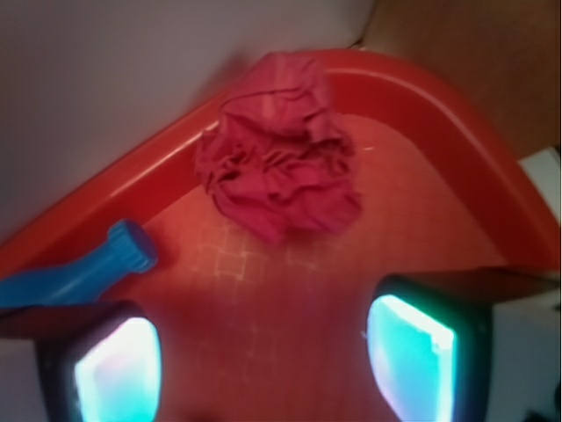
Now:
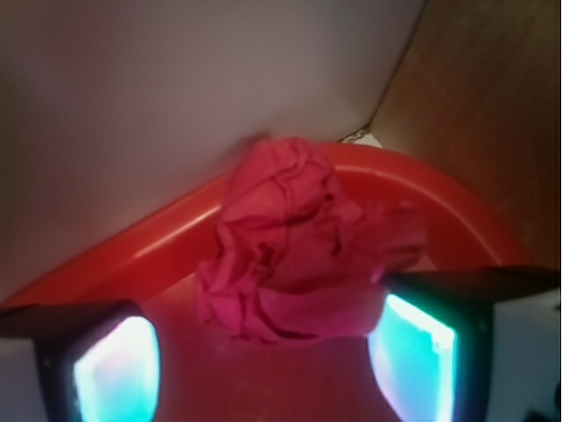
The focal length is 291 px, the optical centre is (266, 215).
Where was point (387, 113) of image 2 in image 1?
[378, 24]
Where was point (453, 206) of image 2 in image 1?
[437, 98]
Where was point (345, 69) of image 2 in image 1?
out of view
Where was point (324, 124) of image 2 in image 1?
[323, 34]
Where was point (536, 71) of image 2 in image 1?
out of view
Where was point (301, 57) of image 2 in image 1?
out of view
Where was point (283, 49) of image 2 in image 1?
out of view
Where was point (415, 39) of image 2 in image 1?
out of view
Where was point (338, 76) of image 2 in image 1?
out of view
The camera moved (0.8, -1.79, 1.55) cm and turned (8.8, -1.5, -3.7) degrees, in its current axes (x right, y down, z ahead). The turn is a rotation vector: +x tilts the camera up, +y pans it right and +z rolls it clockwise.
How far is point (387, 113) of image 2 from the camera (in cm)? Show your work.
In image 1: (378, 24)
Lens distortion: too large to triangulate
Estimated depth ~ 9.8 cm
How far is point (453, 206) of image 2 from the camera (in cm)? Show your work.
In image 1: (437, 98)
Lens distortion: too large to triangulate
Estimated depth ~ 7.9 cm
